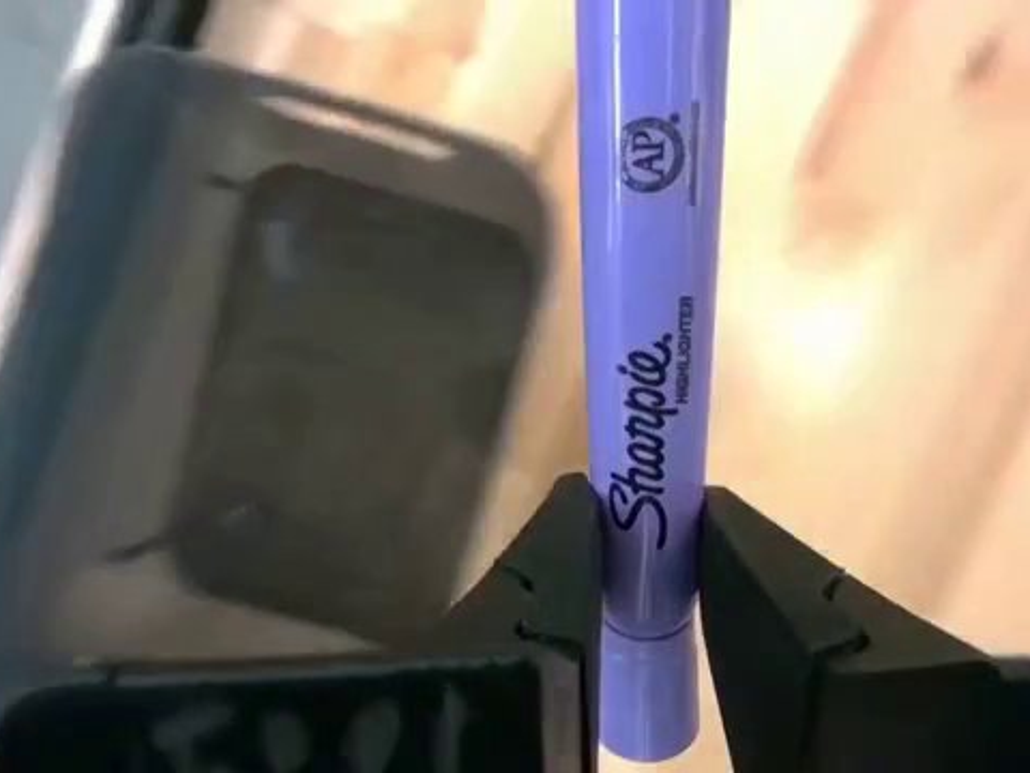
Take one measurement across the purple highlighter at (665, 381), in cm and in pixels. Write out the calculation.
Physical size ~ 1.6 cm
Endpoints: (586, 381), (709, 381)
Apparent size = 709 - 586 = 123 px
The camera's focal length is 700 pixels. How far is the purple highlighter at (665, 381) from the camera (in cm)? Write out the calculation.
Distance = focal length * physical size / apparent size = 700 * 1.6 / 123 = 9.1 cm
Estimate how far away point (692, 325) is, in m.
0.08
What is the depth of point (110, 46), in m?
0.25
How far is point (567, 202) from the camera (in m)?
0.27
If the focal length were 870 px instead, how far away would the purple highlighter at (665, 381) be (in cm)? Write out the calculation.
Distance = focal length * physical size / apparent size = 870 * 1.6 / 123 = 11.3 cm
